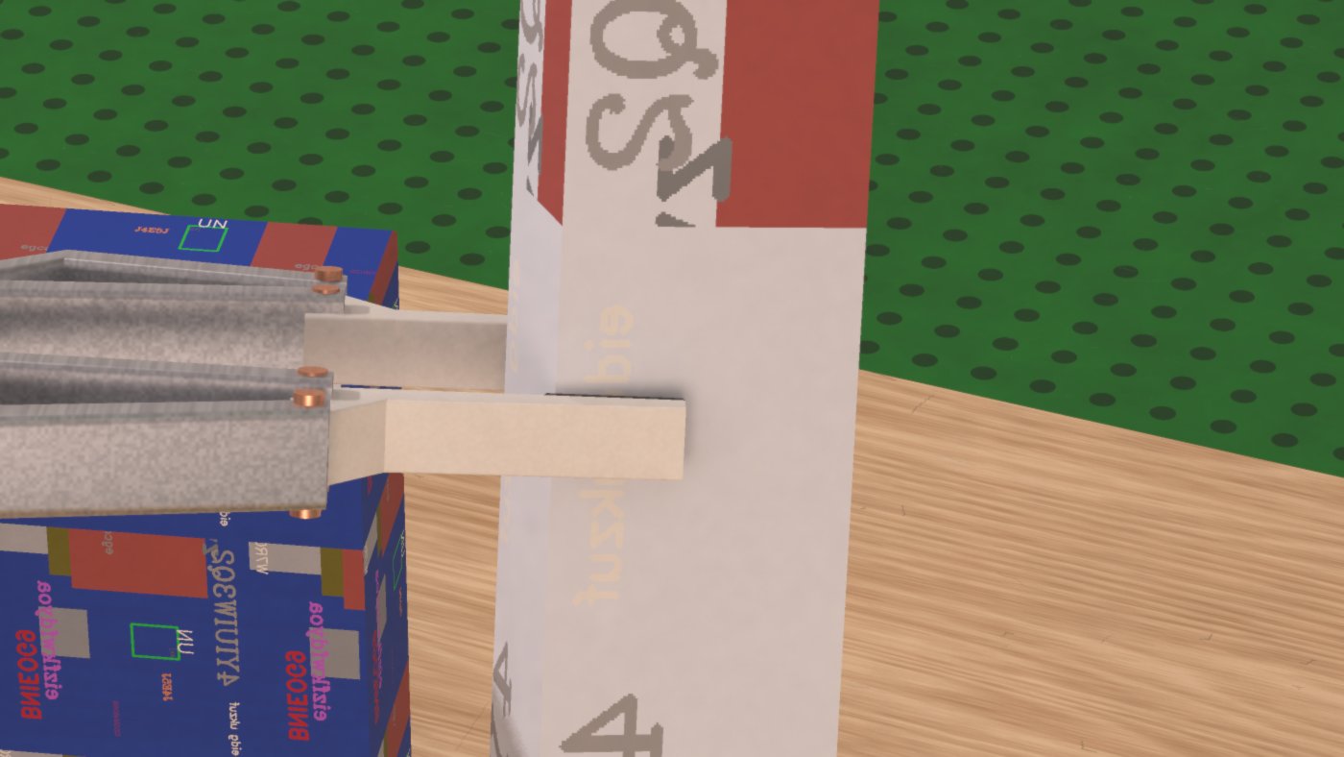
Operator: What is the direct line distance between point <222, 573> and point <310, 347>? Use centimetres.
Robot: 13.1
Operator: If I'm looking through this camera, how far away is point <107, 697>? Use centimetres.
Robot: 94.0
Operator: For this image, is point <416, 659> less than 60 cm away from the camera?
Robot: no
Operator: Along the camera's depth axis, how much farther is point <241, 587> than point <310, 347>? Use centimetres.
Robot: 12.3
